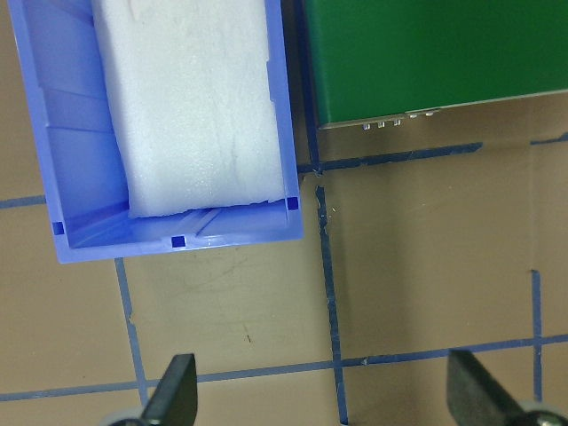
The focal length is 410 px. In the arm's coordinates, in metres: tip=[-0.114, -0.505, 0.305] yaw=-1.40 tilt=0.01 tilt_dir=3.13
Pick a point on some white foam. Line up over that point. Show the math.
White foam: pixel (192, 108)
Spot straight below the gripper: (299, 232)
Gap right in the picture ~ -0.104 m
Gap up in the picture ~ 0.133 m
Picture right, in the arm's axes = (cos(yaw), sin(yaw)) = (cos(-1.40), sin(-1.40)) = (0.170, -0.985)
Picture up, in the arm's axes = (-sin(yaw), cos(yaw)) = (0.985, 0.170)
Move = gap right * picture right + gap up * picture up = -0.104 * (0.170, -0.985) + 0.133 * (0.985, 0.170) = (0.113, 0.125) m
Target = tip + move = (-0.114, -0.505) + (0.113, 0.125) = (-0.001, -0.380) m
Length of the move = sqrt(0.113**2 + 0.125**2) = 0.169 m
Lined up to begin with (within 0.02 m)? 0.169 >= 0.02, so no
